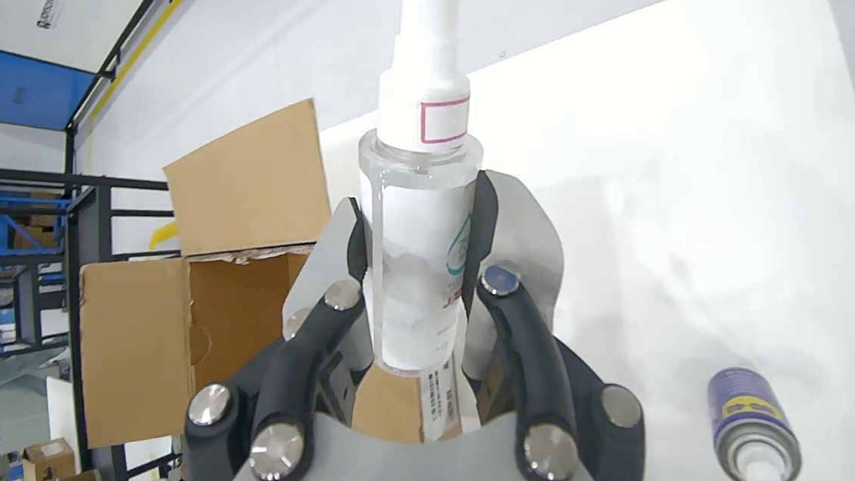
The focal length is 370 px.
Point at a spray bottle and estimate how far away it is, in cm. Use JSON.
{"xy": [420, 160], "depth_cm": 9.7}
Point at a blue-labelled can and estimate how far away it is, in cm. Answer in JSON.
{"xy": [755, 442], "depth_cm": 18.4}
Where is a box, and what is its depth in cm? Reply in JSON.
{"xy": [163, 327], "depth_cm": 45.6}
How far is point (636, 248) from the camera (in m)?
0.314
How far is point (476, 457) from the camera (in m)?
0.059
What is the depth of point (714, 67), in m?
0.282
